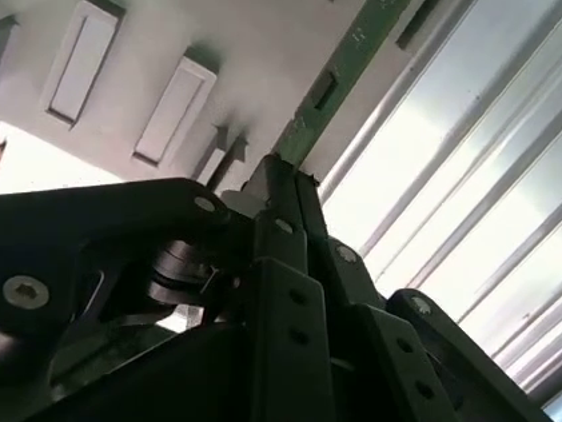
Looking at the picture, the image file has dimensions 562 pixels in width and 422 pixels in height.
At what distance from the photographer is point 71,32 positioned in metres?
0.219

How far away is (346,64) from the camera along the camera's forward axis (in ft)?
0.563

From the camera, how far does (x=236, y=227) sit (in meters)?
0.123

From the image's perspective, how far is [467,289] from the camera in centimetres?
32.0

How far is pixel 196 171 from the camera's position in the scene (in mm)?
255

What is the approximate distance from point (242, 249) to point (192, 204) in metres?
0.015

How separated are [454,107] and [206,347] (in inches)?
8.60

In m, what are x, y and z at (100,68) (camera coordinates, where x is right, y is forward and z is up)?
(-0.081, 0.232, 0.064)

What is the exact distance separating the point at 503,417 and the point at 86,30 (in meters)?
0.207

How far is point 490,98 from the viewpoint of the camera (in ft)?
0.865

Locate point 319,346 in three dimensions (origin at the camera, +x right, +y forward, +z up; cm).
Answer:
(0.6, 8.5, -2.2)

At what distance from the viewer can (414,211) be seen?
0.961 ft

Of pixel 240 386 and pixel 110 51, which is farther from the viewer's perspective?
pixel 110 51

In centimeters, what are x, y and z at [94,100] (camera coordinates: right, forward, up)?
(-8.8, 24.4, 5.2)

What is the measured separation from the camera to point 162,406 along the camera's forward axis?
0.226 feet

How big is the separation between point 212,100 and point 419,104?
0.330 ft

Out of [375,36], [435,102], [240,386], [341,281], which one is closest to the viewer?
[240,386]

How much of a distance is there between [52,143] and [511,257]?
257mm

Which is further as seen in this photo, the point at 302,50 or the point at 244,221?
the point at 302,50

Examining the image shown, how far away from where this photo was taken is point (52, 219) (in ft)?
0.284

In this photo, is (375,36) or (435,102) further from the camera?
(435,102)

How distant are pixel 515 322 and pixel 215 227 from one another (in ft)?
0.919

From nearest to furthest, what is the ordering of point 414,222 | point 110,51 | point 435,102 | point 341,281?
1. point 341,281
2. point 110,51
3. point 435,102
4. point 414,222
